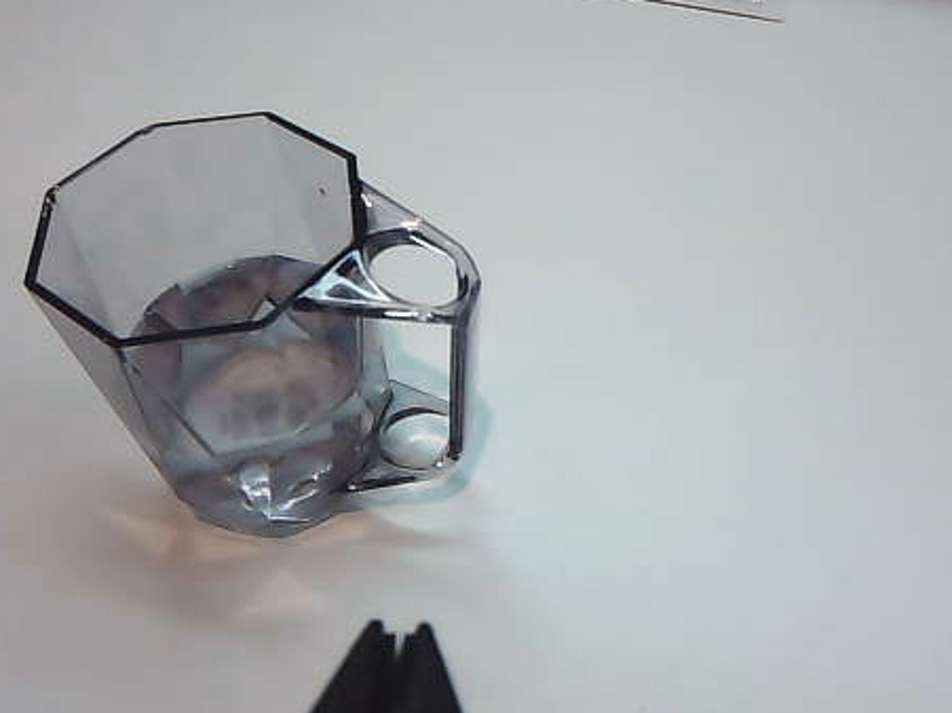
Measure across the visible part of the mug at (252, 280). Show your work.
True size ~ 12.1 cm
Edge pixels: (143, 128), (400, 484)
Apparent size = sqrt((400 - 143)**2 + (484 - 128)**2) = 439 px
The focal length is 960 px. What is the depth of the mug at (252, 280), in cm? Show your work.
Depth = focal length * true size / apparent size = 960 * 12.1 / 439 = 26.5 cm
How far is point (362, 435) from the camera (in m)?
0.274
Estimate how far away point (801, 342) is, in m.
0.328
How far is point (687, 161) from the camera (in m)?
0.392
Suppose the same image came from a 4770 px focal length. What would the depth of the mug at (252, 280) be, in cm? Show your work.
Depth = focal length * true size / apparent size = 4770 * 12.1 / 439 = 131.5 cm
